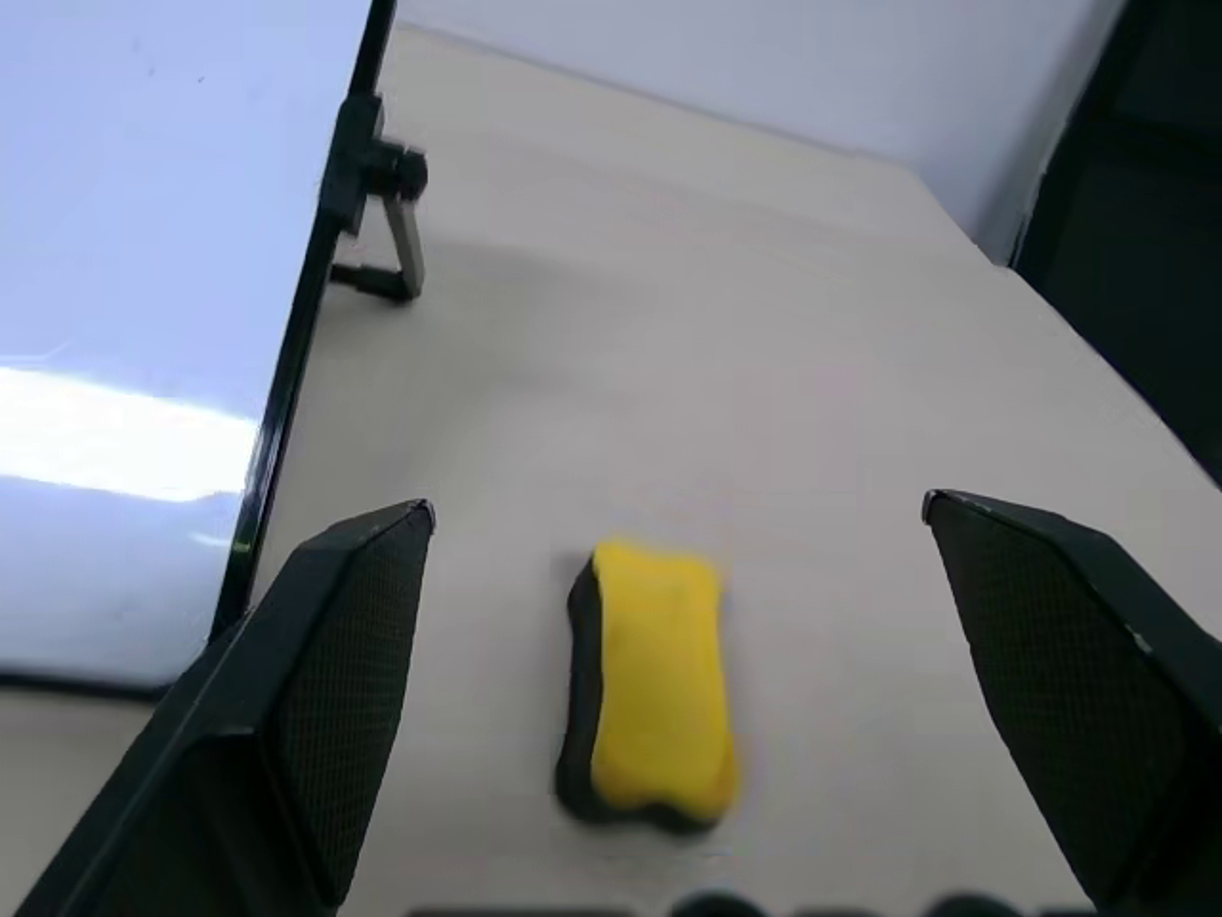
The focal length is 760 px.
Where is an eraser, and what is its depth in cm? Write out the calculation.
Position in the image: (655, 681)
Opposite edges: (643, 819), (663, 553)
Apparent size = √((663 - 643)² + (819 - 553)²) = 267 px
Real size ≈ 6.7 cm
Depth = focal length · real size / apparent size = 760 · 6.7 / 267 = 19.1 cm
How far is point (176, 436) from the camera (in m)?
0.16
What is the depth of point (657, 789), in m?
0.16
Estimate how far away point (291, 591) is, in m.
0.07
